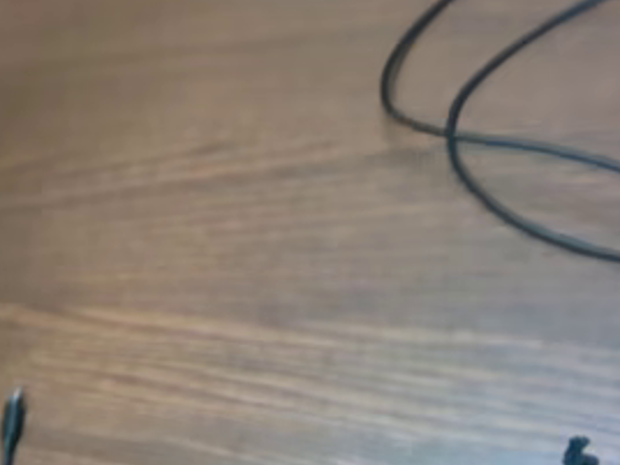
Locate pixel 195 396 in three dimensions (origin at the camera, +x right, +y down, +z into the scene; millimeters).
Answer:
(-58, 83, 375)

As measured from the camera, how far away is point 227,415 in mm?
367

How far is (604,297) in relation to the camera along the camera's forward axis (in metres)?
0.365

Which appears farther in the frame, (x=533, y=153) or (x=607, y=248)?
(x=533, y=153)

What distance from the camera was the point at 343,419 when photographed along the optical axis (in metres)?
0.356

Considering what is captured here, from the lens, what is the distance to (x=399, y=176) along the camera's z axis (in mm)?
426

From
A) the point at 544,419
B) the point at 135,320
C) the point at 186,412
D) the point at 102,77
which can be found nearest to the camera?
the point at 544,419

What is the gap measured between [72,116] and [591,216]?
33.6 cm

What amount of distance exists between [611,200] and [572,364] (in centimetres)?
9.0

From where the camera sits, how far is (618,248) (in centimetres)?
37.6

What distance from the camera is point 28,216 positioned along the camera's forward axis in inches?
18.54

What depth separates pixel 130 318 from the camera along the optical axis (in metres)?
0.410

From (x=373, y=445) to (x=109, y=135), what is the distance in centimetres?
27.5

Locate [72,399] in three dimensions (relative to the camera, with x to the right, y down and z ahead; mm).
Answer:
(-127, 90, 388)

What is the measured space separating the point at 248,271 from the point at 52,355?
0.121 m

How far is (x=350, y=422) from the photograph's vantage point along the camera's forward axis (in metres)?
0.354

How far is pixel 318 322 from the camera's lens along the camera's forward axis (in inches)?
15.19

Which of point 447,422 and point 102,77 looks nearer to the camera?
point 447,422

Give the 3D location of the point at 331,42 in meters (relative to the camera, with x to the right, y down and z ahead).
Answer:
(0.012, -0.124, 0.499)

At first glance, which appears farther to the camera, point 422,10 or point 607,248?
point 422,10

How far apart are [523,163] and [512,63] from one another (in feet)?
0.239

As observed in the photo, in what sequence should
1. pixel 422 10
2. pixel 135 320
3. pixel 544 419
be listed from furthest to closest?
pixel 422 10, pixel 135 320, pixel 544 419

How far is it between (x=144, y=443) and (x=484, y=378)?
16.4 centimetres
